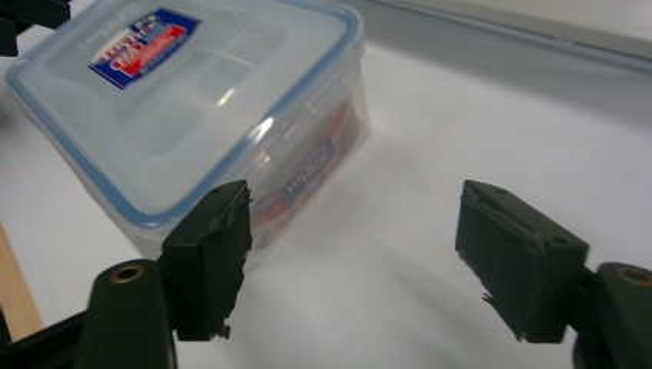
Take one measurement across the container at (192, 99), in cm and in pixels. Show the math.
Actual size: about 16.2 cm
Edge pixels: (43, 133), (366, 133)
Size in the image = 366 - 43 = 323 px
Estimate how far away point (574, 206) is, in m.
0.148
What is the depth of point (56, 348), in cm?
6.0
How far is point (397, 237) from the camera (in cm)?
16.1
